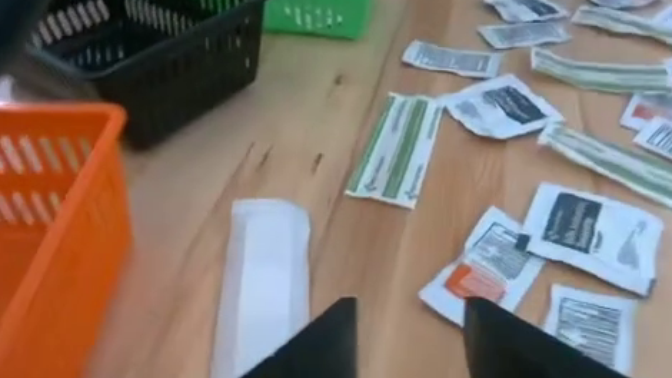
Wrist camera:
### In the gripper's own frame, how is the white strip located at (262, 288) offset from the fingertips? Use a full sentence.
The TCP reaches the white strip located at (262, 288) after a tool-frame translation of 5.3 centimeters left, 2.5 centimeters down and 6.8 centimeters forward.

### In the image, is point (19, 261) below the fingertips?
No.

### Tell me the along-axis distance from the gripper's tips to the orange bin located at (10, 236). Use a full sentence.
To be level with the orange bin located at (10, 236), the gripper must still advance 8.8 centimeters.

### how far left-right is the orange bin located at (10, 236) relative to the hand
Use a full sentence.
The side offset from the fingertips to the orange bin located at (10, 236) works out to 16.5 centimeters left.

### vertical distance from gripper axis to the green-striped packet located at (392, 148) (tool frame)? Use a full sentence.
The gripper-frame vertical offset from the gripper line to the green-striped packet located at (392, 148) comes out to 1.8 centimeters up.

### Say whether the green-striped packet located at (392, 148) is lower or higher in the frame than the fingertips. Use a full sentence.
In the frame, the green-striped packet located at (392, 148) appears higher than the fingertips.

